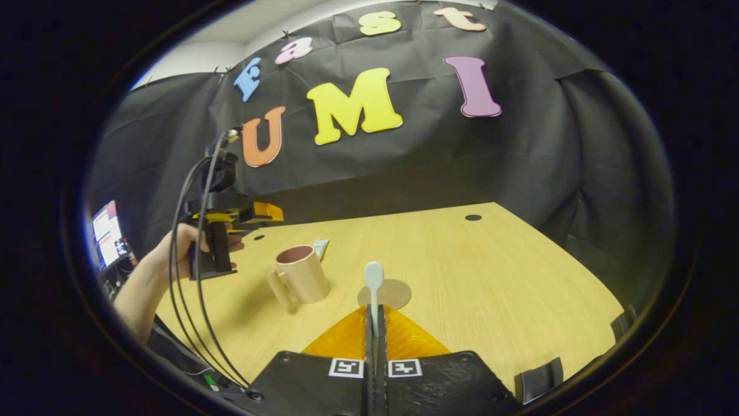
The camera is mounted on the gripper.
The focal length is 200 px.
Q: how far away is the round coaster at (392, 293) from the camera in this shot
A: 43.9 centimeters B: 29.3 centimeters
A: B
Q: how far away is the toothpaste at (321, 247) from the camera in this shot
A: 52.5 centimeters B: 14.6 centimeters C: 99.6 centimeters D: 27.7 centimeters
A: A
Q: how far away is the cup at (301, 274) from the camera in this shot
A: 27.1 centimeters B: 12.7 centimeters
A: A
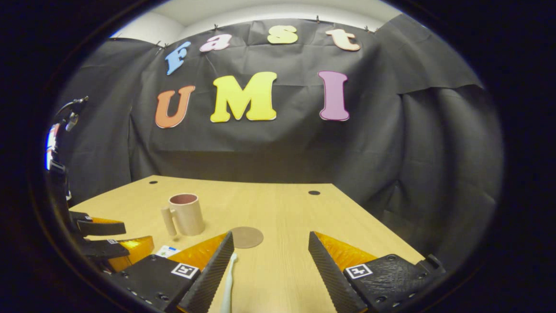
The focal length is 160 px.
Q: how far away is the cup at (186, 214) from the camera in this shot
A: 25.4 centimeters B: 55.4 centimeters
A: A
Q: how far away is pixel (175, 190) from the camera in this shot
A: 14.0 centimeters B: 56.5 centimeters C: 28.2 centimeters
A: B
Q: how far away is pixel (330, 197) from the camera in this shot
A: 55.5 centimeters B: 25.2 centimeters C: 37.4 centimeters D: 17.0 centimeters
A: A
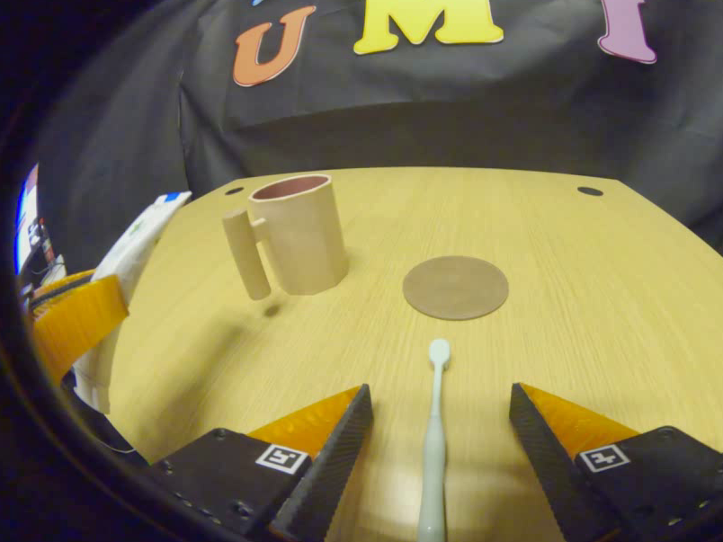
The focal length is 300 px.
Q: how far away is the toothbrush at (433, 460) from the camera in this shot
A: 5.9 centimeters B: 10.8 centimeters
A: B
Q: how far away is the coaster at (455, 286) from the camera in this shot
A: 23.4 centimeters B: 10.5 centimeters C: 15.7 centimeters D: 35.0 centimeters
A: A
Q: how far away is pixel (301, 346) from the camera in this shot
A: 43.8 centimeters B: 20.4 centimeters
A: B
